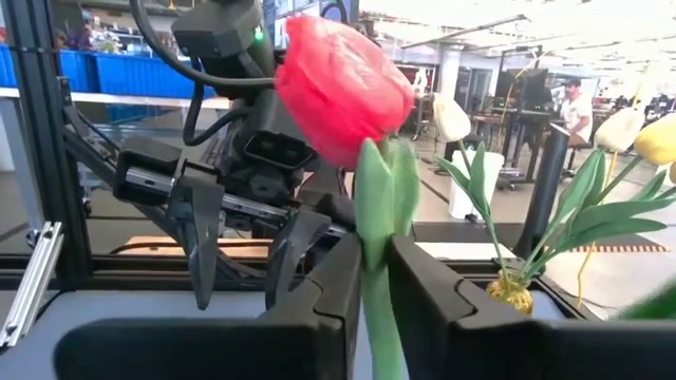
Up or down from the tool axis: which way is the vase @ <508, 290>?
down
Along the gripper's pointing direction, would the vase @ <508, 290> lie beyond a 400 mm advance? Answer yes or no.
no
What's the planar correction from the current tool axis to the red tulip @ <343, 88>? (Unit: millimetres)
10 mm left / 49 mm up
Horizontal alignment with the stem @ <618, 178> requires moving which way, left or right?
right
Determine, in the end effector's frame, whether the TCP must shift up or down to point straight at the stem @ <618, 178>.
down
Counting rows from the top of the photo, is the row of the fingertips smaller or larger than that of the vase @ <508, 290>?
smaller
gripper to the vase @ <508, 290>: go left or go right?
right
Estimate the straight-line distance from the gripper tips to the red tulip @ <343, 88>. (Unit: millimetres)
51 mm
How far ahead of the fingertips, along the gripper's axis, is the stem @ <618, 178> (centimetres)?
19.2 cm
